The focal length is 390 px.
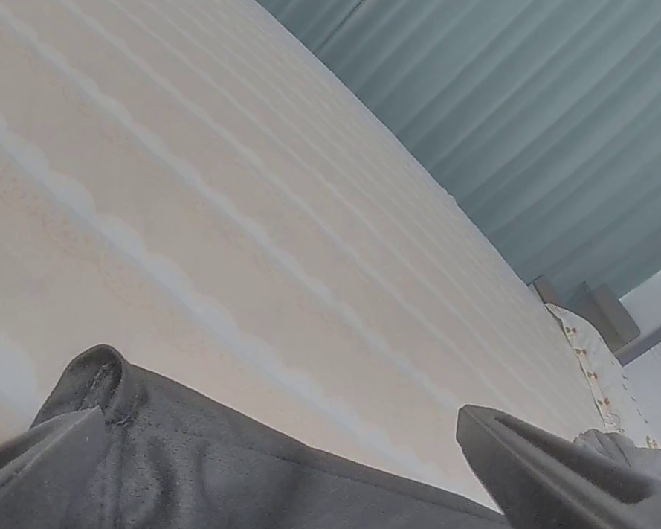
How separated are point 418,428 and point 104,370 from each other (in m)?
0.204

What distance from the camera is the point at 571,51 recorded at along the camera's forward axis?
113.5 centimetres

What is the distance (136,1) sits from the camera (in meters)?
0.328

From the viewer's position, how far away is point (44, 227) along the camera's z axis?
5.01 inches

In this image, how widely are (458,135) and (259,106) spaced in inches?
44.79

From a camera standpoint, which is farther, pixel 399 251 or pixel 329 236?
pixel 399 251

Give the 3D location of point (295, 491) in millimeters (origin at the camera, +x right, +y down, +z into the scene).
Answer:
(-12, 90, 141)

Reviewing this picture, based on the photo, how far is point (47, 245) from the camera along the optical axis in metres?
0.124

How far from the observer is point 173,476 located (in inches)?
4.37

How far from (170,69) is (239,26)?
0.377 metres

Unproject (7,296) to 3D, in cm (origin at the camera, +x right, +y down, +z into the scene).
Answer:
(-10.7, 1.3, 10.3)

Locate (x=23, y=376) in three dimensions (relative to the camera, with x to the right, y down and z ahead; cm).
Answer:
(-9.3, 3.7, 9.5)

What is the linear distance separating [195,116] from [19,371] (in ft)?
0.750

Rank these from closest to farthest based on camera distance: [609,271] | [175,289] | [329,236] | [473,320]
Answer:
[175,289], [329,236], [473,320], [609,271]

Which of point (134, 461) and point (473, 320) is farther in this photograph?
point (473, 320)

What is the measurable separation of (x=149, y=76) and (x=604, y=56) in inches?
60.71

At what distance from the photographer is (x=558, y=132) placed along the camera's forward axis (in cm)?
129.3

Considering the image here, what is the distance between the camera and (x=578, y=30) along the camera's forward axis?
3.581 feet

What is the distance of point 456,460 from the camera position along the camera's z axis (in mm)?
263

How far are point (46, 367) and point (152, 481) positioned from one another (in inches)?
1.97

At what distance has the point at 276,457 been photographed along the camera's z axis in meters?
0.144

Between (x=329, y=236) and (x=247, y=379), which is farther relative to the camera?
(x=329, y=236)

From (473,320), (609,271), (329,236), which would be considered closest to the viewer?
(329,236)
